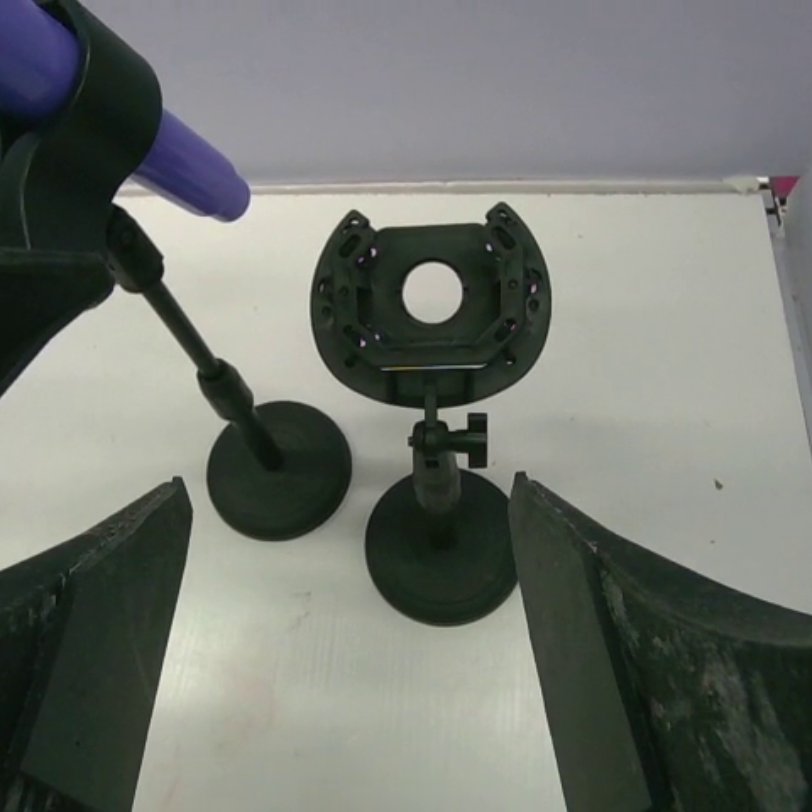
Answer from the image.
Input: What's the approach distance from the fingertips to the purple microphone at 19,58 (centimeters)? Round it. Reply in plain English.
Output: Looking down the gripper's axis, the fingertips are behind the purple microphone at 19,58 by 13 cm.
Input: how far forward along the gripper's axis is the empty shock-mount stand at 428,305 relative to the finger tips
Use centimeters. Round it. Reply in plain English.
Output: The empty shock-mount stand at 428,305 lies ahead of the gripper tips, along the gripper axis, by 35 cm.
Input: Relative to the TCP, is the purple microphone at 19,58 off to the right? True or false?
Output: False
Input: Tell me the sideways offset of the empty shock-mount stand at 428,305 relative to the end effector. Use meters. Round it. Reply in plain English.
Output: For the fingers to line up with the empty shock-mount stand at 428,305, the hand should shift 0.05 m right.
